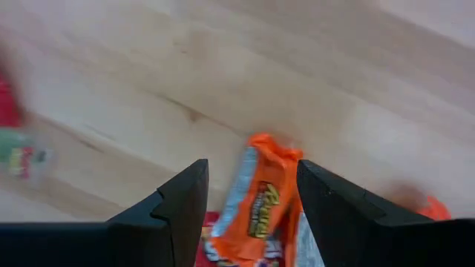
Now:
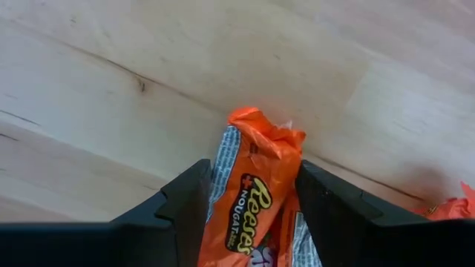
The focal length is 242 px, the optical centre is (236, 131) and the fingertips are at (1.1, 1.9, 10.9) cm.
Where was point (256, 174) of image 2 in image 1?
[268, 181]
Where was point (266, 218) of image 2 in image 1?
[277, 212]
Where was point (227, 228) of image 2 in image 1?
[248, 220]
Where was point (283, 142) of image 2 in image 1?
[288, 159]
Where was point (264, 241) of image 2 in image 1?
[276, 233]
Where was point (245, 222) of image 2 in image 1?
[261, 215]
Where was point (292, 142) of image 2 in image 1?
[294, 158]
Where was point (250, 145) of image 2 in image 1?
[264, 160]
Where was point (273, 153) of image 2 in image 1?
[281, 166]
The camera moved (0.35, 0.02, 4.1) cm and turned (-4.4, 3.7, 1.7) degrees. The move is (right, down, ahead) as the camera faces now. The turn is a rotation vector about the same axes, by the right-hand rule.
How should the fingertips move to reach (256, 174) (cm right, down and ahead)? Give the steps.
Match in image 1: (268, 181)
Lens distortion: small
Corrected for the turn = (268, 181) rotated by (4.4, -3.7, -1.7) degrees = (253, 161)
Shift in y = 161 - 174 = -13 px
Pixels from centre = 161 - 131 = 30 px
Depth = (focal length * move down - pixels from centre * move ahead) / shift = (242 * 0.02 - 30 * 4.1) / (-13) = (4.84 - 123) / (-13) = -118.16 / (-13) = 9.1 cm
Right of the camera = (x - centre x) * depth / focal length = (256 - 236) * 9.1 / 242 = 0.8 cm
Down from the camera = (y - centre y) * depth / focal length = (174 - 131) * 9.1 / 242 = 1.6 cm
From the fingertips = (right, down, depth) - fingertips = (0.8, 1.6, 9.1) - (1.1, 1.9, 10.9) = (-0.3, -0.3, -1.8) cm
If I closed now, would that point be between the fingertips? yes
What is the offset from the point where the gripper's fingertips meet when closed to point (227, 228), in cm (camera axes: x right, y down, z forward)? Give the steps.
Match in image 1: (248, 220)
Lens distortion: small
Corrected for the turn = (248, 220) rotated by (4.4, -3.7, -1.7) degrees = (235, 199)
Shift in y = 199 - 228 = -29 px
Pixels from centre = 199 - 131 = 68 px
Depth = (focal length * move down - pixels from centre * move ahead) / shift = (242 * 0.02 - 68 * 4.1) / (-29) = (4.84 - 278.8) / (-29) = -273.96 / (-29) = 9.4 cm
Right of the camera = (x - centre x) * depth / focal length = (227 - 236) * 9.4 / 242 = -0.3 cm
Down from the camera = (y - centre y) * depth / focal length = (228 - 131) * 9.4 / 242 = 3.8 cm
From the fingertips = (right, down, depth) - fingertips = (-0.3, 3.8, 9.4) - (1.1, 1.9, 10.9) = (-1.4, 1.9, -1.5) cm
If I closed now, would that point be between the fingertips? maybe
